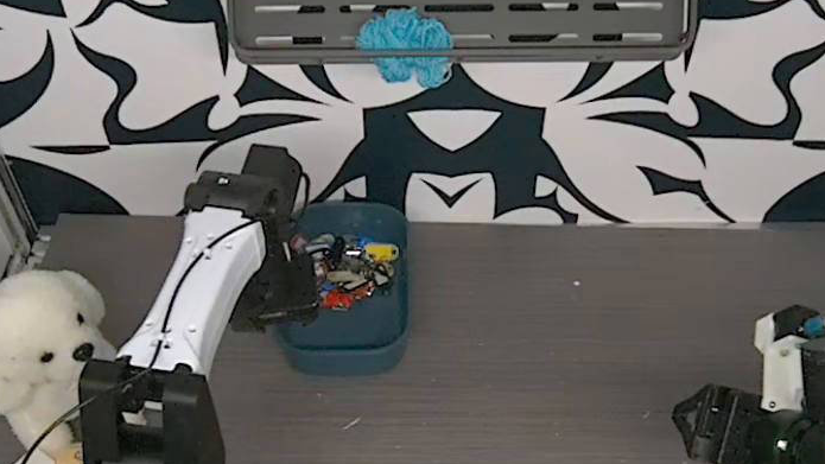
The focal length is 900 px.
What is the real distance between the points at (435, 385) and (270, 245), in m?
0.34
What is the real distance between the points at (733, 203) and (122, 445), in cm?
91.5
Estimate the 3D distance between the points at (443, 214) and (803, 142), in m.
0.48
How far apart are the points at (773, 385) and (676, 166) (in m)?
0.53
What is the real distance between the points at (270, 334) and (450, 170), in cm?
34.3
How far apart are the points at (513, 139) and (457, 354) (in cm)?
29.1
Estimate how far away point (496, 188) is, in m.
1.22
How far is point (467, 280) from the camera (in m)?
1.20
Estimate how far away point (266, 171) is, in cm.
87.7
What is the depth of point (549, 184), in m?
1.22
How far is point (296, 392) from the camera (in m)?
1.06
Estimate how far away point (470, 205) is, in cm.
123.5
